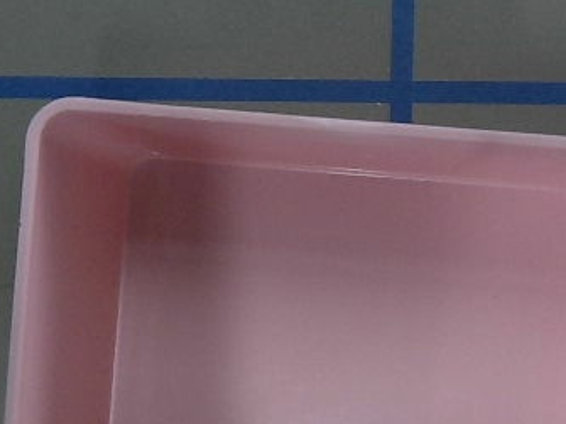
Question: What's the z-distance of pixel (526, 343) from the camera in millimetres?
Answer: Around 349 mm.

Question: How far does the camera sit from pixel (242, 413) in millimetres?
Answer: Around 353 mm.

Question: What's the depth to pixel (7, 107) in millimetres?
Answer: Around 361 mm.

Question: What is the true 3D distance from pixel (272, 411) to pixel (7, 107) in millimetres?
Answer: Around 184 mm.

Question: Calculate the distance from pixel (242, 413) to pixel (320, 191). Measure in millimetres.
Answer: Around 106 mm.

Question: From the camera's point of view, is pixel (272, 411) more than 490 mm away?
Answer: No.

